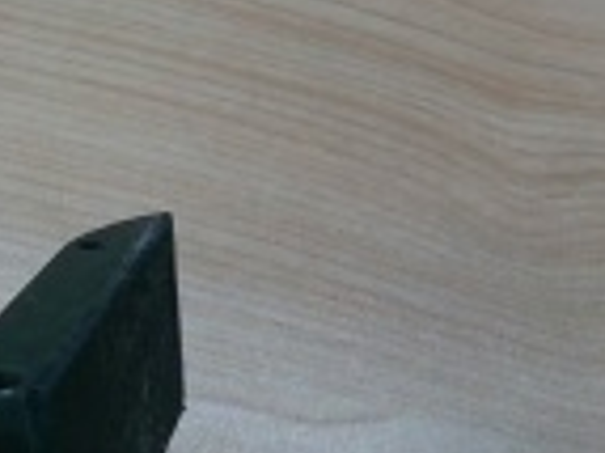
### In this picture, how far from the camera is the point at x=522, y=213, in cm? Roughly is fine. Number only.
16

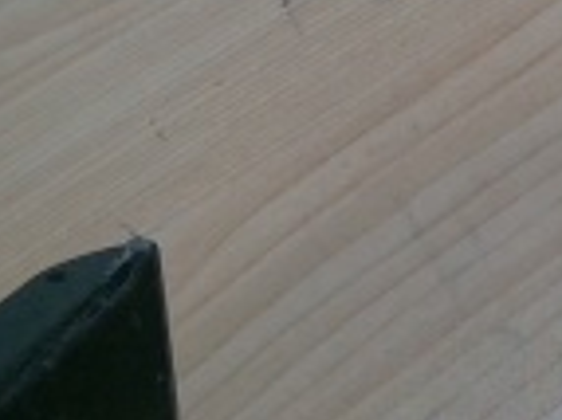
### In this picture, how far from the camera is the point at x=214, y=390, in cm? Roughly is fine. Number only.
18

